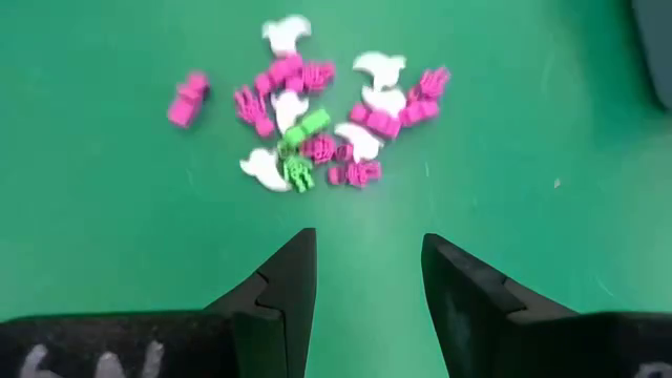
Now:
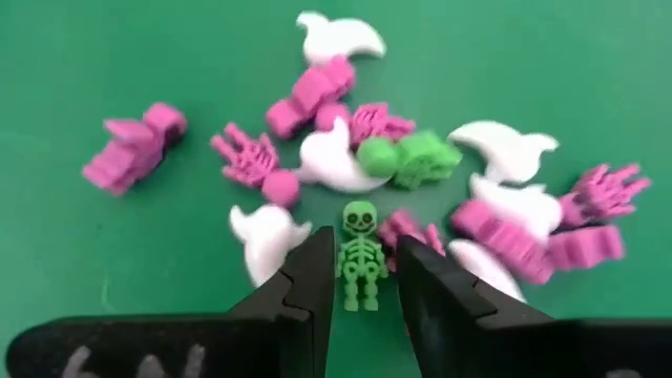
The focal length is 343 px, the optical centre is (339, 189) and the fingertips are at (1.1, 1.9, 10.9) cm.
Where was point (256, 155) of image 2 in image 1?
[255, 108]
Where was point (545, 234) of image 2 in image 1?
[397, 112]
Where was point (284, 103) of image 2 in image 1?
[264, 76]
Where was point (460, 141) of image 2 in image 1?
[356, 70]
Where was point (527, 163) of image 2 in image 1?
[389, 76]
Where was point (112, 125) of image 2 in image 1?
[178, 87]
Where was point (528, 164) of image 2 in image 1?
[392, 77]
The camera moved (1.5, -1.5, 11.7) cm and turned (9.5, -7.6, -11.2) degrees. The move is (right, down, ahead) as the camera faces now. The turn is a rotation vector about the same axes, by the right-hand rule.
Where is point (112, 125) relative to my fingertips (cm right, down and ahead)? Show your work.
Same point in image 1: (178, 87)
Lens distortion: small
Without the rotation = (178, 87) rotated by (-9.5, 7.6, 11.2) degrees = (251, 127)
Disparity in x = 251 - 112 = 139 px
Pixels from centre = 251 - 339 = -88 px
Depth = (focal length * move right - pixels from centre * move ahead) / disparity = (343 * 1.5 - (-88) * 11.7) / 139 = (514.5 - (-1029.6)) / 139 = 1544.1 / 139 = 11.1 cm
Right of the camera = (x - centre x) * depth / focal length = (112 - 339) * 11.1 / 343 = -7.3 cm
Down from the camera = (y - centre y) * depth / focal length = (125 - 189) * 11.1 / 343 = -2.1 cm
From the fingertips = (right, down, depth) - fingertips = (-7.3, -2.1, 11.1) - (1.1, 1.9, 10.9) = (-8.4, -4.0, 0.2) cm
Would the fingertips close on that exact spot? no
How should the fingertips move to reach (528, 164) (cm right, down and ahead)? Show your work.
Same point in image 1: (392, 77)
Lens distortion: small
Without the rotation = (392, 77) rotated by (-9.5, 7.6, 11.2) degrees = (452, 151)
Disparity in x = 452 - 528 = -76 px
Pixels from centre = 452 - 339 = 113 px
Depth = (focal length * move right - pixels from centre * move ahead) / disparity = (343 * 1.5 - 113 * 11.7) / (-76) = (514.5 - 1322.1) / (-76) = -807.6 / (-76) = 10.6 cm
Right of the camera = (x - centre x) * depth / focal length = (528 - 339) * 10.6 / 343 = 5.8 cm
Down from the camera = (y - centre y) * depth / focal length = (164 - 189) * 10.6 / 343 = -0.8 cm
From the fingertips = (right, down, depth) - fingertips = (5.8, -0.8, 10.6) - (1.1, 1.9, 10.9) = (4.7, -2.7, -0.3) cm
Would the fingertips close on that exact spot? no
